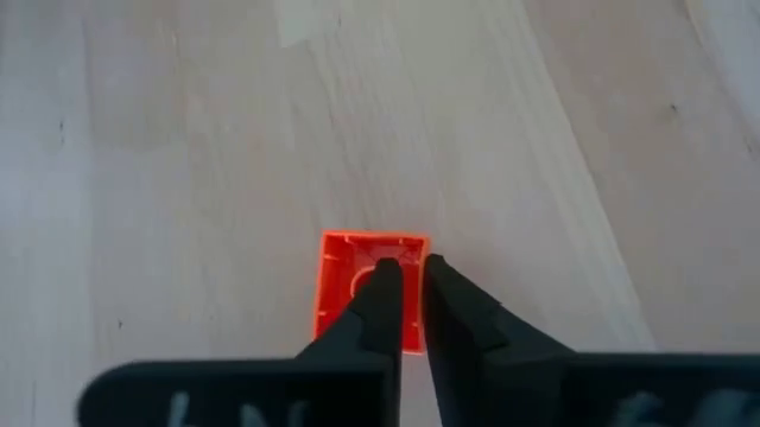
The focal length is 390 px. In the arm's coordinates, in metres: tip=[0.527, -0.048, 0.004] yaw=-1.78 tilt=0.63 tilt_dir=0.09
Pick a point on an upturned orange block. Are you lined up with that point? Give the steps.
Upturned orange block: pixel (339, 269)
Spot straight below the gripper: (421, 279)
Offset right in the image: about -0.021 m
Offset up in the image: about 0.002 m
Image right, in the arm's axes = (cos(yaw), sin(yaw)) = (cos(-1.78), sin(-1.78)) = (-0.208, -0.978)
Image up, in the arm's axes = (-sin(yaw), cos(yaw)) = (0.978, -0.208)
Move = offset right * image right + offset up * image up = -0.021 * (-0.208, -0.978) + 0.002 * (0.978, -0.208) = (0.006, 0.020) m
Goal = tip + move = (0.527, -0.048) + (0.006, 0.020) = (0.533, -0.028) m
Length of the move = sqrt(0.006^2 + 0.020^2) = 0.021 m
Lined up (within 0.02 m)? 0.021 >= 0.02, so no
